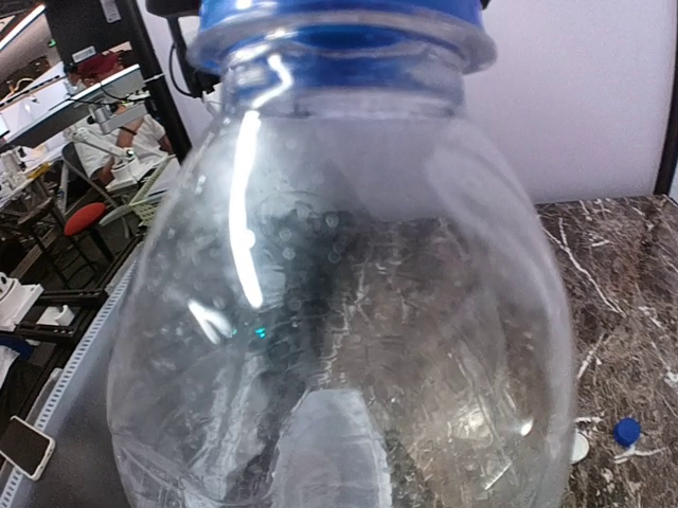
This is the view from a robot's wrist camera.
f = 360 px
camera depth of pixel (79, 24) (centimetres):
53
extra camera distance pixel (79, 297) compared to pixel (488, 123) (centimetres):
11
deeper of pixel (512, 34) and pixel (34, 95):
pixel (34, 95)
